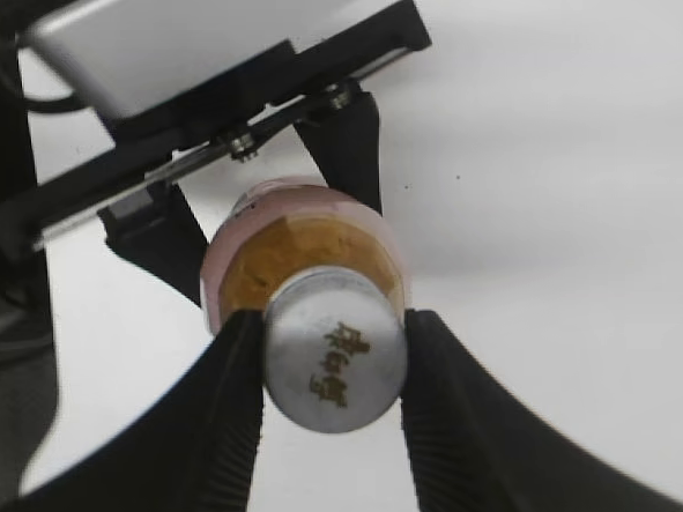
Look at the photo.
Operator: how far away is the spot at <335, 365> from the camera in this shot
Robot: The camera is 9.7 centimetres from the spot at <335, 365>.
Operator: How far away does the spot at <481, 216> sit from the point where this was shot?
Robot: 33.4 centimetres from the camera.
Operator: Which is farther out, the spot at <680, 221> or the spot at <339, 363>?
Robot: The spot at <680, 221> is deeper.
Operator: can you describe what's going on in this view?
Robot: two dark gripper fingers reach in from the bottom, on either side of a silvery rounded end with brownish characters on it. behind it is a rounded pink and orange-brown part, and a black and grey mechanism with metal fasteners comes in from the upper left. the background is a plain, pale surface.
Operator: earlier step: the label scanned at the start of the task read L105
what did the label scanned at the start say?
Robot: the label read L105.
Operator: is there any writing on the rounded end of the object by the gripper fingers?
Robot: yes, there are some brownish-gold characters on it.
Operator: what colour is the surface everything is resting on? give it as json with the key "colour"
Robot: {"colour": "white"}
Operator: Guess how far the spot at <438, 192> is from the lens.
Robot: Roughly 32.9 centimetres.
